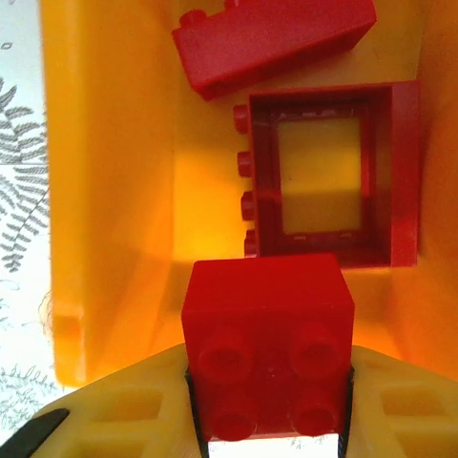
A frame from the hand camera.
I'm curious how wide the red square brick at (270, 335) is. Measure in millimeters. Somewhere near 32 mm.
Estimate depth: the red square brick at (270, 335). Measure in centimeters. The camera is 7.0 cm from the red square brick at (270, 335).
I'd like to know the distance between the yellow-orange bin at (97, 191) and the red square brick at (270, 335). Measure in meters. It comes to 0.055 m.
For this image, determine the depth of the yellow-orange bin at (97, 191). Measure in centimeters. Approximately 9.0 cm.
